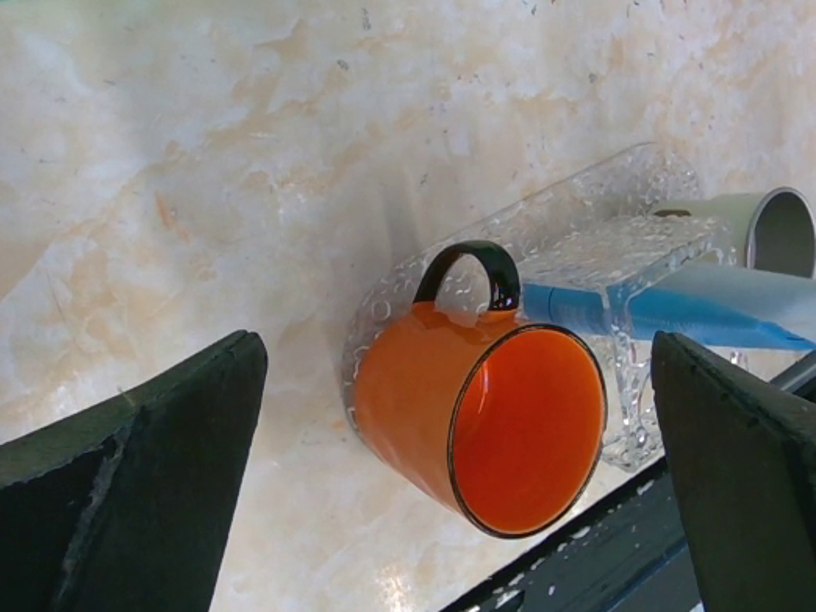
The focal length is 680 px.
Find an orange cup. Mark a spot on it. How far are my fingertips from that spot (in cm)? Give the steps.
Where the fingertips would meet: pixel (455, 350), depth ≈ 14.9 cm
Orange cup: pixel (519, 391), depth ≈ 32.1 cm
Forward = object depth - fingertip depth = 32.1 - 14.9 = 17.2 cm
Right of the fingertips ≈ 3.1 cm
Down from the fingertips ≈ 4.2 cm
Straight-line distance = sqrt(forward^2 + right^2 + down^2) = sqrt(17.2^2 + 3.1^2 + 4.2^2) = 18.0 cm
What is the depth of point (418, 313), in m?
0.311
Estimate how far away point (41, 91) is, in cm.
24.5
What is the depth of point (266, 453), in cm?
30.4
